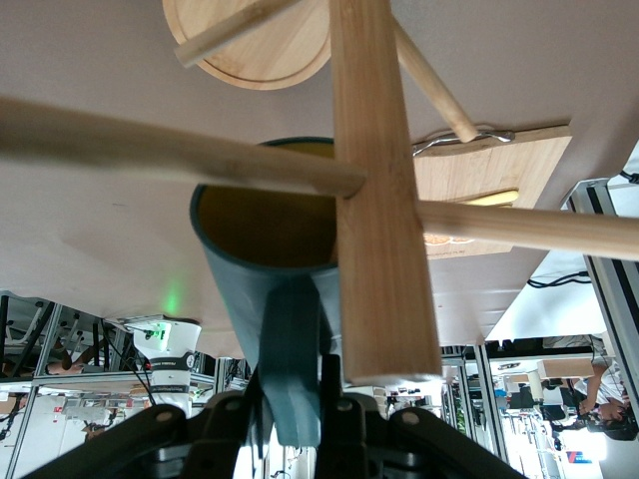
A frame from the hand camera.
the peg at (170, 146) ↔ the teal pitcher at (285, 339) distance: 6.3 cm
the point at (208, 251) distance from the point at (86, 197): 52.2 cm
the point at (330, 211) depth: 17.7 cm
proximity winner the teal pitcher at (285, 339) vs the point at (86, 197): The teal pitcher at (285, 339)
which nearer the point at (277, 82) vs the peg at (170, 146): The peg at (170, 146)
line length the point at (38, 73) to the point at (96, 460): 39.5 cm
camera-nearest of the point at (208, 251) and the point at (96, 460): The point at (96, 460)
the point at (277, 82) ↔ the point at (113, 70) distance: 15.2 cm
